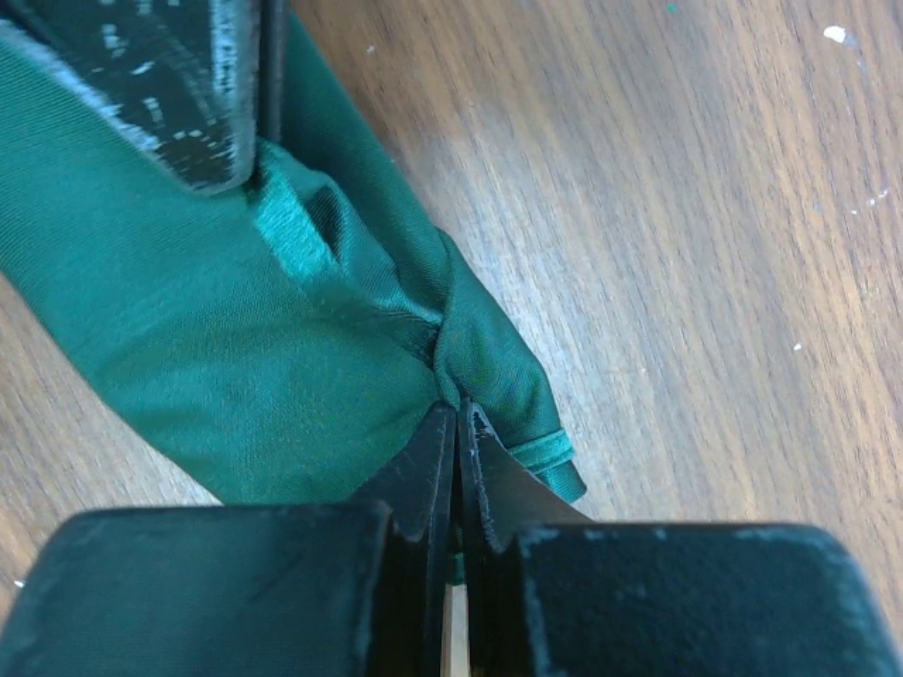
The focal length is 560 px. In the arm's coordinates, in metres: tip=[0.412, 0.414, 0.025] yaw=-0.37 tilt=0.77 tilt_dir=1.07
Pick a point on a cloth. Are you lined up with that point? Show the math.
Cloth: pixel (274, 325)
Where the gripper would land if lowered vertically: (453, 406)
Gap right in the image ≈ -0.044 m
Gap up in the image ≈ 0.026 m
Image right, in the arm's axes = (cos(yaw), sin(yaw)) = (cos(-0.37), sin(-0.37)) = (0.932, -0.362)
Image up, in the arm's axes = (-sin(yaw), cos(yaw)) = (0.362, 0.932)
Move = gap right · image right + gap up · image up = -0.044 · (0.932, -0.362) + 0.026 · (0.362, 0.932) = (-0.032, 0.040) m
New position = tip + move = (0.412, 0.414) + (-0.032, 0.040) = (0.380, 0.454) m
Distance to move = √((-0.032)² + 0.040²) = 0.051 m
Lined up (within 0.02 m)? 0.051 ≥ 0.02, so no
